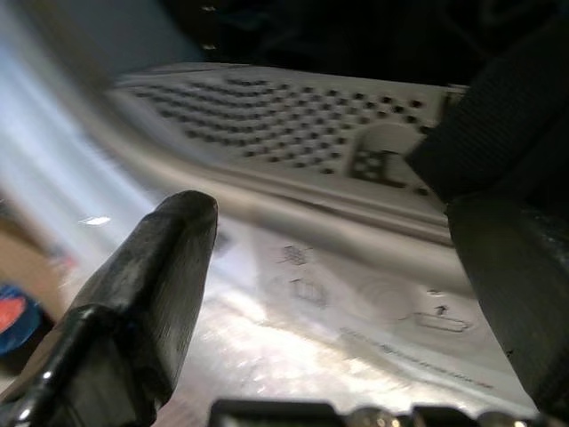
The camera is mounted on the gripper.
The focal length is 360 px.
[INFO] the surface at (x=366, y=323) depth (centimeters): 15
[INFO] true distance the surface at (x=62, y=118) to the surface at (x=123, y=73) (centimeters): 4
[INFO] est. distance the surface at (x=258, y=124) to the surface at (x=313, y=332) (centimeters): 10
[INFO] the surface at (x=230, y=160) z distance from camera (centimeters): 14
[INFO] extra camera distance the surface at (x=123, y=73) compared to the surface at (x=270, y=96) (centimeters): 3
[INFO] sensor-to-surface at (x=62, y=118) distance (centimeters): 16
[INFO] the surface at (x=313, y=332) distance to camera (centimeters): 17
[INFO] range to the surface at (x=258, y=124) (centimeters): 15
